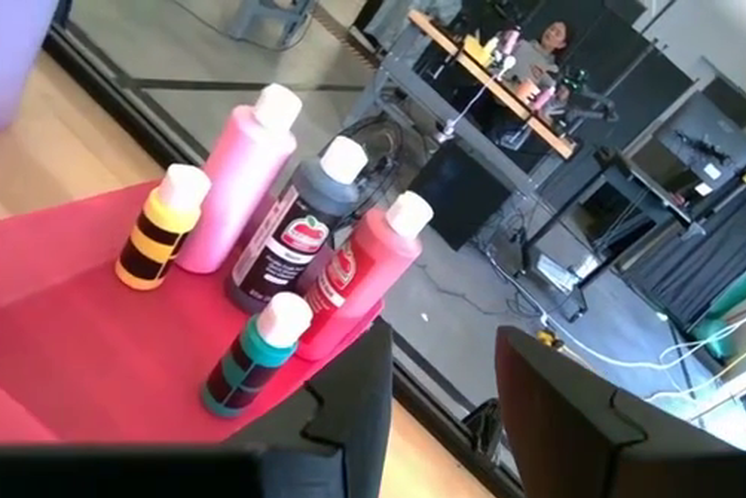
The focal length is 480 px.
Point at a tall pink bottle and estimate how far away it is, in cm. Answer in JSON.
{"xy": [254, 147], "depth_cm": 33.3}
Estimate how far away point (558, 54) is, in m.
3.728
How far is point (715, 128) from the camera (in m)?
2.666
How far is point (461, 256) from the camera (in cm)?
287.2
